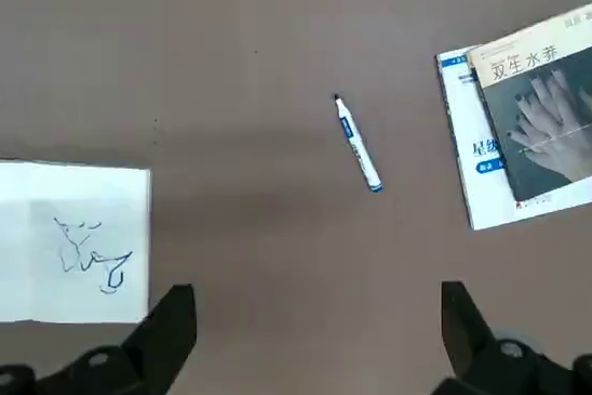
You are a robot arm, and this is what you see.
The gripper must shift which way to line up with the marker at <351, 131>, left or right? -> right
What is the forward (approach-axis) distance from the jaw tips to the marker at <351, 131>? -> 38.5 cm
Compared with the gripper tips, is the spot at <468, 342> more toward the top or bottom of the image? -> bottom
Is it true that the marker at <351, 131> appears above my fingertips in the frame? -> yes
